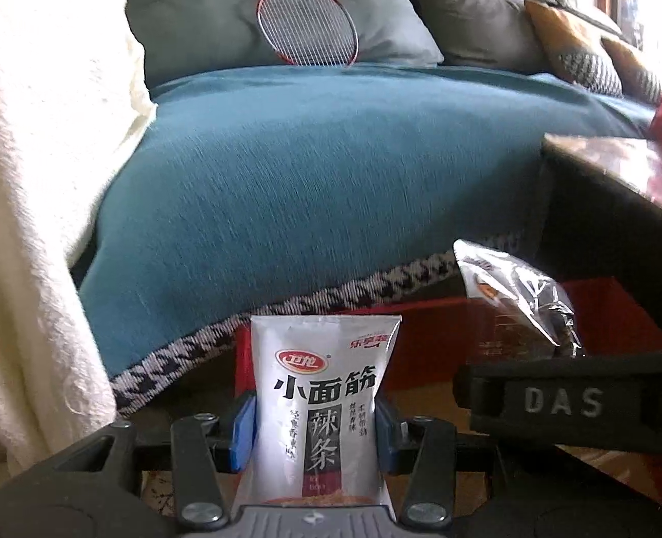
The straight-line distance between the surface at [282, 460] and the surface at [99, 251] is 5.9 inches.
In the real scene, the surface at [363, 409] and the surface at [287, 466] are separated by 1.3 inches, point to point.
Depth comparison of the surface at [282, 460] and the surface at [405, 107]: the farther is the surface at [405, 107].
